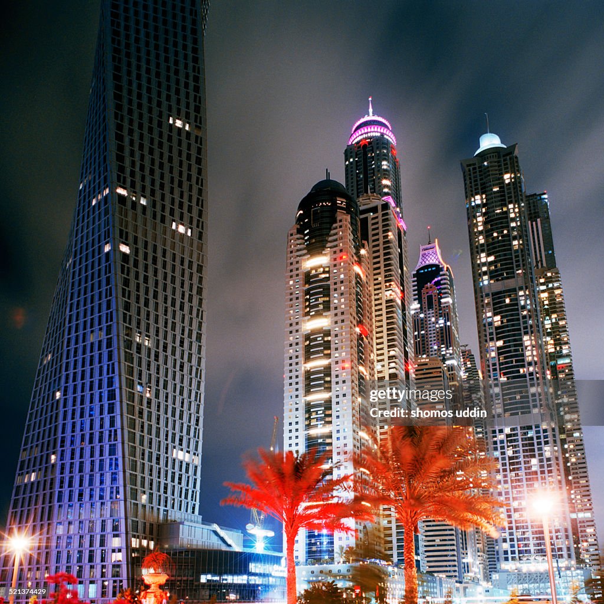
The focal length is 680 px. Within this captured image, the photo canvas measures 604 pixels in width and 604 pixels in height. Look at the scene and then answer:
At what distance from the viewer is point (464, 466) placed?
35031 mm

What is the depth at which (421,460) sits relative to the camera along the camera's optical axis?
3450 centimetres

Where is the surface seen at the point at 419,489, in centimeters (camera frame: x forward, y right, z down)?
(3572, 616, 988)

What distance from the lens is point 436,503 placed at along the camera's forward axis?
3559cm

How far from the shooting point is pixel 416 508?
35.7 metres

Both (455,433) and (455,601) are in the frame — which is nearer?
(455,433)

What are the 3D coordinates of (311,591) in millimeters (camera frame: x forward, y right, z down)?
(34594, 496, 14762)

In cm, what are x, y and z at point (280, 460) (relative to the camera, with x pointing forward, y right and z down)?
(3766, -119, 881)

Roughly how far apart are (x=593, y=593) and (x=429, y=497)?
9868mm

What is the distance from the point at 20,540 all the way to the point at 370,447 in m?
22.1

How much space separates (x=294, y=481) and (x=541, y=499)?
12987mm

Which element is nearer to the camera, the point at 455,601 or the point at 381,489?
the point at 381,489

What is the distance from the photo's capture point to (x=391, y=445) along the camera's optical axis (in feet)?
114

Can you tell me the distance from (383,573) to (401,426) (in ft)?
31.9

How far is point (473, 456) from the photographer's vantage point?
1478 inches

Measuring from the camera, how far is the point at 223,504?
41000mm

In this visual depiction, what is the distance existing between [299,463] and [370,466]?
4.41m

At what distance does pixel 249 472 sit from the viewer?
38250 mm

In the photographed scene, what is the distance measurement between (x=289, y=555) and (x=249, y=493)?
4.78 meters

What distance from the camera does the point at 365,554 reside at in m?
35.0

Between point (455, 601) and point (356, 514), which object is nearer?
point (356, 514)
